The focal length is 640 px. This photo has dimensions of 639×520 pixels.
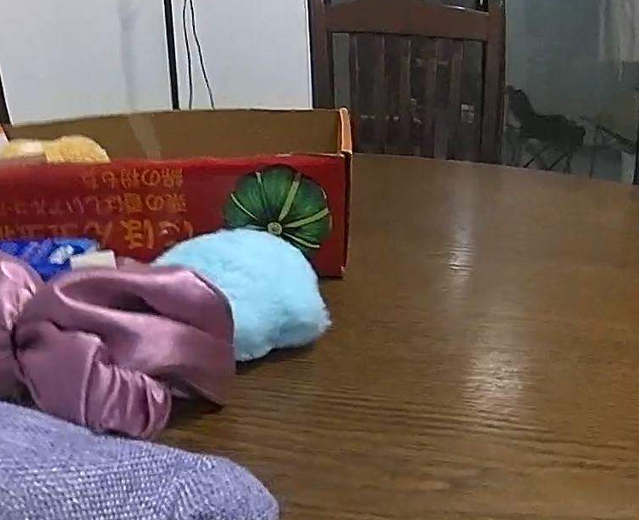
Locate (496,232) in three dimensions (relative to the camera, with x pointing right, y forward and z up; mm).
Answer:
(133, 466, 24)

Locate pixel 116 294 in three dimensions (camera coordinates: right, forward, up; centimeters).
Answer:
(-6.9, 21.1, -1.1)

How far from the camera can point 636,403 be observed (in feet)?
0.835

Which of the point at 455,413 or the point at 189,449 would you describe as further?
the point at 455,413

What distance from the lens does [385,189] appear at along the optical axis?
56.7 centimetres

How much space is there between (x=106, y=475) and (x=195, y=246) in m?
0.163

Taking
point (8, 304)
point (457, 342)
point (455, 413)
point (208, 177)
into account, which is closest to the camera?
point (8, 304)

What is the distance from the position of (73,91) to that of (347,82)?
795 mm

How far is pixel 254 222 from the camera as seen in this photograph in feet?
1.155

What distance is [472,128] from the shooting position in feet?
4.273

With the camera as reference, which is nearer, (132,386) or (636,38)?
(132,386)

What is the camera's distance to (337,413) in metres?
0.238

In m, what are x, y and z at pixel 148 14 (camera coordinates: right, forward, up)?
(-0.513, 1.932, 0.823)

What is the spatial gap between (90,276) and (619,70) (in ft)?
7.363

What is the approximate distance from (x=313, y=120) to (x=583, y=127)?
184.3cm

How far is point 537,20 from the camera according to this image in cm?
197.6

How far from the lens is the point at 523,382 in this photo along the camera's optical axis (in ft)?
0.873

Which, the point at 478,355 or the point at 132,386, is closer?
the point at 132,386

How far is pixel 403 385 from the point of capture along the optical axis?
258 mm

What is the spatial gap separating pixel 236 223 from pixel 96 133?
11.03 inches

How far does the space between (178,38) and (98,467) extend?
1932 millimetres

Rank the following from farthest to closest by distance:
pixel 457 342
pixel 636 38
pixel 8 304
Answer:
pixel 636 38 > pixel 457 342 > pixel 8 304

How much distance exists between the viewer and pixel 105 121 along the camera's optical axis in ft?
1.833
